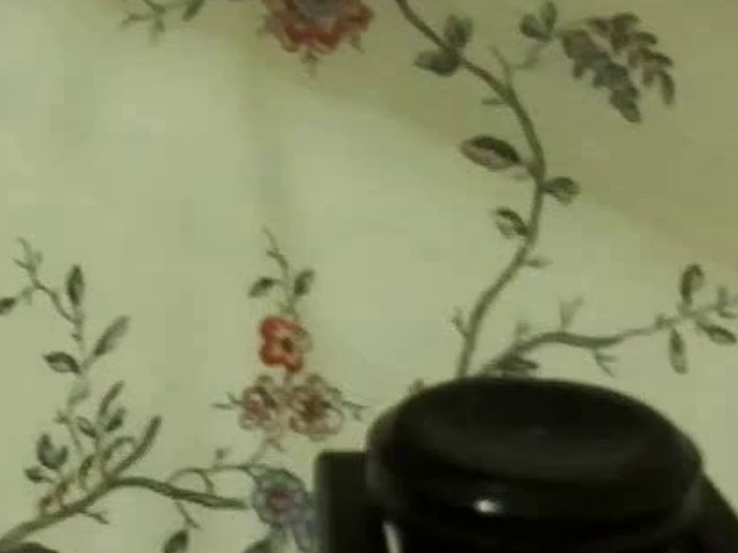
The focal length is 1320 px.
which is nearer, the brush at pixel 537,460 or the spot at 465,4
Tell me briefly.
Should be the brush at pixel 537,460.
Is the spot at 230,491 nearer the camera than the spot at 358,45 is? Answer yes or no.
yes
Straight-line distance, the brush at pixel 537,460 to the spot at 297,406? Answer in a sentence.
It's about 7.8 centimetres.
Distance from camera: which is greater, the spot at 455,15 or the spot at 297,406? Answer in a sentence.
The spot at 455,15, it's more distant.
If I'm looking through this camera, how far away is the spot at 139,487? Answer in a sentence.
The camera is 20.6 centimetres from the spot at 139,487.
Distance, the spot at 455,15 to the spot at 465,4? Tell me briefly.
Roughly 0.3 centimetres.
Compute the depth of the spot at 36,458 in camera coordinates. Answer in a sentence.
The depth is 20.6 centimetres.
